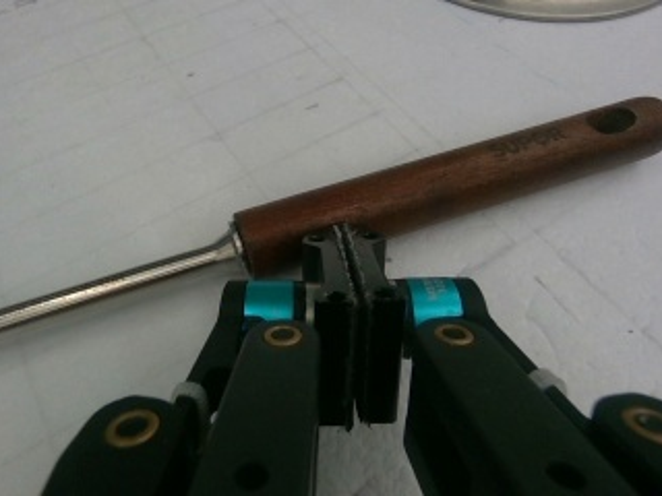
### distance from the brown wooden handle at (x=476, y=172) to the spot at (x=501, y=273) (cm)?
The distance of the brown wooden handle at (x=476, y=172) from the spot at (x=501, y=273) is about 2.7 cm.

### distance from camera to the brown wooden handle at (x=476, y=172) (cm)?
In this image, the depth of the brown wooden handle at (x=476, y=172) is roughly 11.9 cm.

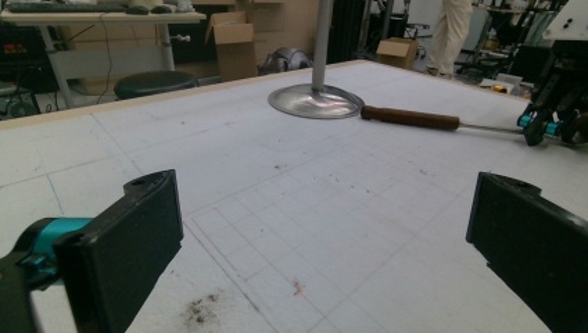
### distance from the dark reddish-brown wooden handle at (x=408, y=117) to the spot at (x=359, y=74) (cm)?
The distance of the dark reddish-brown wooden handle at (x=408, y=117) from the spot at (x=359, y=74) is about 28.0 cm.

### distance from camera to the spot at (x=258, y=20) (cm)?
In this image, the depth of the spot at (x=258, y=20) is roughly 261.1 cm.

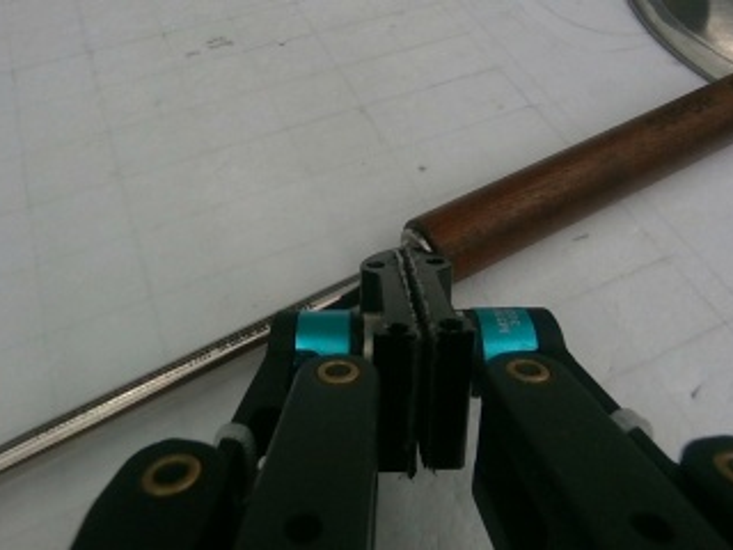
### distance from the ladle at (x=507, y=218) to the spot at (x=399, y=459) (cm)?
The distance of the ladle at (x=507, y=218) from the spot at (x=399, y=459) is about 6.2 cm.

### distance from camera to the ladle at (x=507, y=218) (cm)?
In this image, the depth of the ladle at (x=507, y=218) is roughly 11.5 cm.

